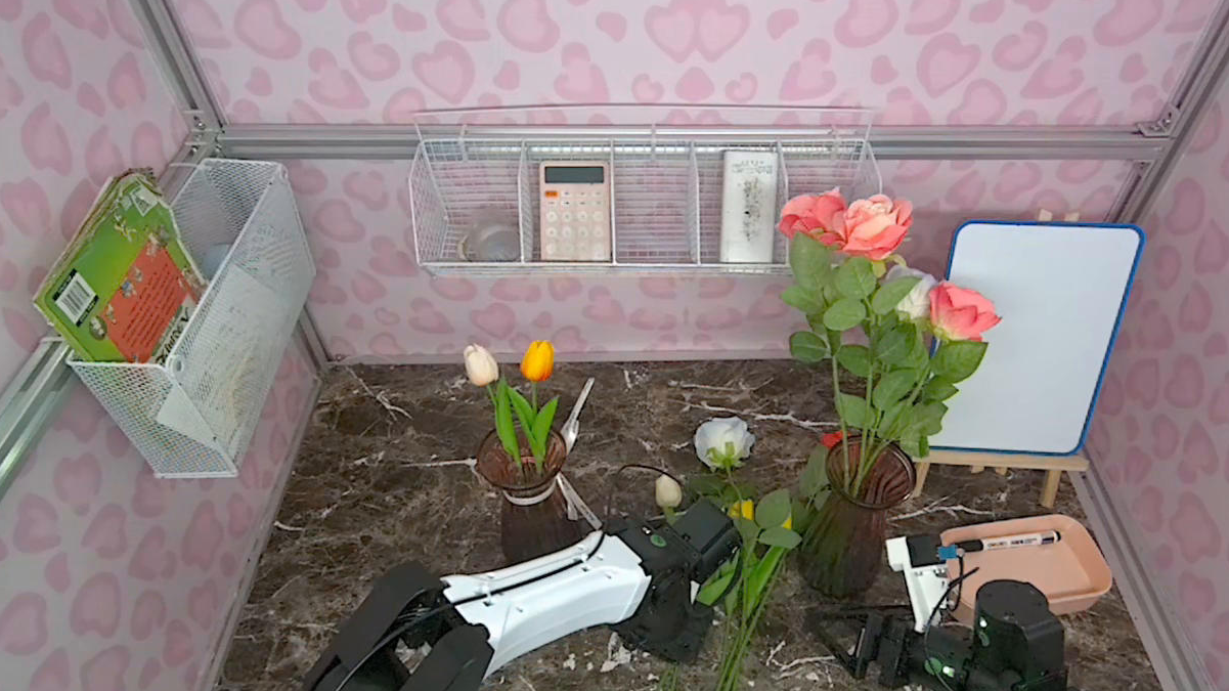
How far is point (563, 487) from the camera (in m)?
0.903
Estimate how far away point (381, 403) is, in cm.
118.2
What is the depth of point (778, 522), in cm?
99.5
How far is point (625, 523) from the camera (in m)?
0.675
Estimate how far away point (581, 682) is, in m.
0.897
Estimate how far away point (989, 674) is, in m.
0.680
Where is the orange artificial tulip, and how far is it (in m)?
(523, 428), 0.863 m
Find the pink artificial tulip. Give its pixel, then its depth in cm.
(480, 363), 81.9 cm
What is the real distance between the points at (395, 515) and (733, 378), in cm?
54.2
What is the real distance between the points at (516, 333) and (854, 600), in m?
0.663
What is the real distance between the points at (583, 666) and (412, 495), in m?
0.356
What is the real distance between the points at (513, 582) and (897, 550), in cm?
40.3
